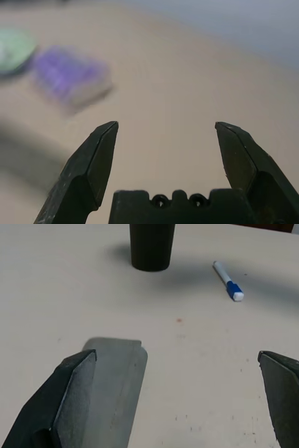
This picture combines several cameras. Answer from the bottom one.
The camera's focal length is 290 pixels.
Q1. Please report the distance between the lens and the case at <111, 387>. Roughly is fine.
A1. 22 centimeters

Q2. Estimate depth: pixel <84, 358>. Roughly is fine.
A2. 11 centimeters

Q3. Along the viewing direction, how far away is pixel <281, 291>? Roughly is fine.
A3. 40 centimeters

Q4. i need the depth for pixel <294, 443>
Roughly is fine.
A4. 9 centimeters

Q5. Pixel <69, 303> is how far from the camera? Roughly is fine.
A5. 36 centimeters

